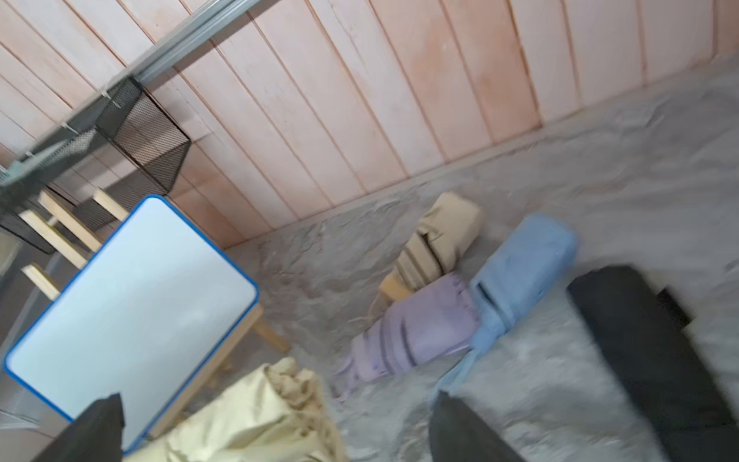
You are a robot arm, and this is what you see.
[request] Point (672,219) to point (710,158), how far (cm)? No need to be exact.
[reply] 8 centimetres
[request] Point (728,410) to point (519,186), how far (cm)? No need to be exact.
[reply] 29 centimetres
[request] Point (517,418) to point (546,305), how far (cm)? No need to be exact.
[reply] 12 centimetres
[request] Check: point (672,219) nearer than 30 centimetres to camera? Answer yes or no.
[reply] no
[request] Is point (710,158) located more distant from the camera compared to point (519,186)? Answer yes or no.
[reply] no
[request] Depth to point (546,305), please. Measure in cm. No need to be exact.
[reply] 49 centimetres
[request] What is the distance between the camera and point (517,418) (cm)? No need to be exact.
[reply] 45 centimetres
